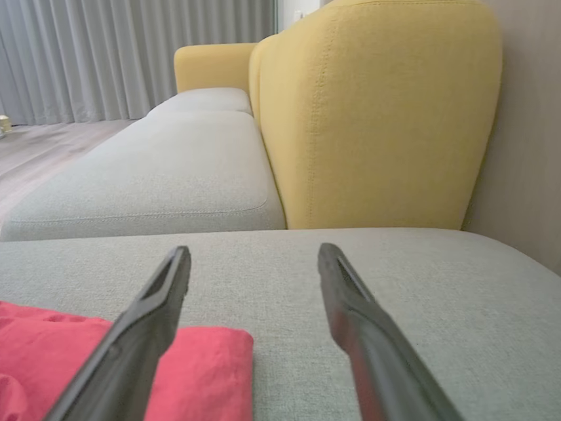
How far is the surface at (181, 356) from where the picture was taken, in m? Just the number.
0.201

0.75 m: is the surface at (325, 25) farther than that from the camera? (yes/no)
no

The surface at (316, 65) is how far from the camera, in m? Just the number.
0.494

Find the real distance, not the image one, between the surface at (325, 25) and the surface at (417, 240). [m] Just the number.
0.332

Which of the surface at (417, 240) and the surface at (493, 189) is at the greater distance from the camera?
surface at (493, 189)

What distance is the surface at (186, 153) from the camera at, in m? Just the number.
0.813

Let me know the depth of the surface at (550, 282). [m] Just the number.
0.367

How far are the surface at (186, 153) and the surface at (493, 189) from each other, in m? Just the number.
0.651

